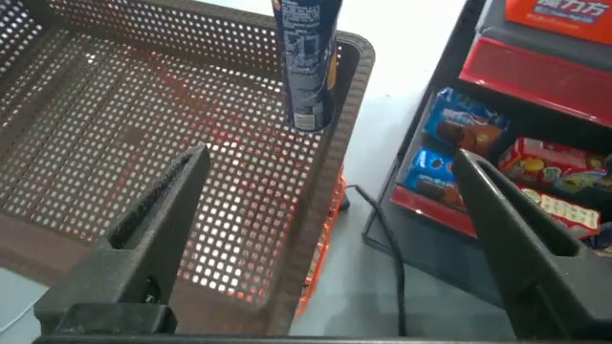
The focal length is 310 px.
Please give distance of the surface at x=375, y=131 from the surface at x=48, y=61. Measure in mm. 1078
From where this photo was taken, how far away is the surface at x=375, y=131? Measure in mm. 1305
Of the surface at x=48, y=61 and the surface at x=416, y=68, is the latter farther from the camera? yes
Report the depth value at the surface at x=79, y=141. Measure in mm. 411
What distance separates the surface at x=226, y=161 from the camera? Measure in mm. 392
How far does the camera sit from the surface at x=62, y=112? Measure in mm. 430
